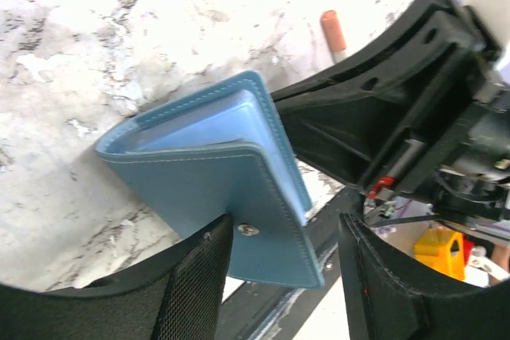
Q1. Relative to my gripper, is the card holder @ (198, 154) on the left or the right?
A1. left

